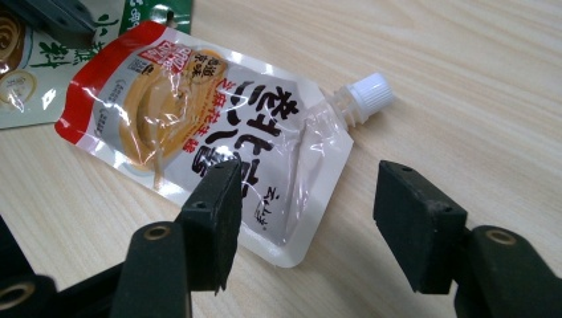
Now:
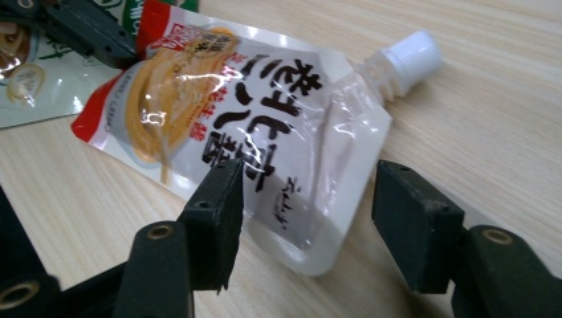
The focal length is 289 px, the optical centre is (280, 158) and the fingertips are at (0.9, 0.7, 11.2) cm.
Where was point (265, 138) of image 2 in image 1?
[250, 153]
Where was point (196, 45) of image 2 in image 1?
[192, 69]
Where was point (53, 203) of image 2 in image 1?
[41, 204]
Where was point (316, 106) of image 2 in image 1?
[293, 128]
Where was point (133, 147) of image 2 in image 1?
[126, 155]
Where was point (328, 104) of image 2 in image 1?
[303, 126]
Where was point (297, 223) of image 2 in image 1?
[276, 224]
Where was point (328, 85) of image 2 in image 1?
[303, 110]
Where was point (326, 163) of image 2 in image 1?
[300, 176]
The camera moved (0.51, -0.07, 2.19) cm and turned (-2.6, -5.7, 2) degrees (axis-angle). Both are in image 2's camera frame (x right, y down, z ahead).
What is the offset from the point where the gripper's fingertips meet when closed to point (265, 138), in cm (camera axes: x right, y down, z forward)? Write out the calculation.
Same point in image 1: (250, 153)
Lens distortion: small
Without the rotation = (250, 153) rotated by (2.6, 5.7, -2) degrees = (278, 140)
Disparity in x = 278 − 265 = 13 px
Pixels from centre = 278 − 280 = -2 px
Depth = (focal length × move right − pixels from centre × move ahead) / disparity = (289 × 0.51 − (-2) × 2.19) / 13 = (147.39 − (-4.38)) / 13 = 151.77 / 13 = 11.7 cm
Right of the camera = (x − centre x) × depth / focal length = (265 − 280) × 11.7 / 289 = -0.6 cm
Down from the camera = (y − centre y) × depth / focal length = (138 − 158) × 11.7 / 289 = -0.8 cm
From the fingertips = (right, down, depth) − fingertips = (-0.6, -0.8, 11.7) − (0.9, 0.7, 11.2) = (-1.5, -1.5, 0.5) cm
Between the fingers? maybe
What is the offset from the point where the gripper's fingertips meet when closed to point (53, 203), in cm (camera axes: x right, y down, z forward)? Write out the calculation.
Same point in image 1: (41, 204)
Lens distortion: small
Without the rotation = (41, 204) rotated by (2.6, 5.7, -2) degrees = (89, 195)
Disparity in x = 89 − 53 = 36 px
Pixels from centre = 89 − 280 = -191 px
Depth = (focal length × move right − pixels from centre × move ahead) / disparity = (289 × 0.51 − (-191) × 2.19) / 36 = (147.39 − (-418.29)) / 36 = 565.68 / 36 = 15.7 cm
Right of the camera ≈ -12.5 cm
Down from the camera ≈ 2.4 cm
From the fingertips = (right, down, depth) − fingertips = (-12.5, 2.4, 15.7) − (0.9, 0.7, 11.2) = (-13.4, 1.7, 4.5) cm
Between the fingers? no
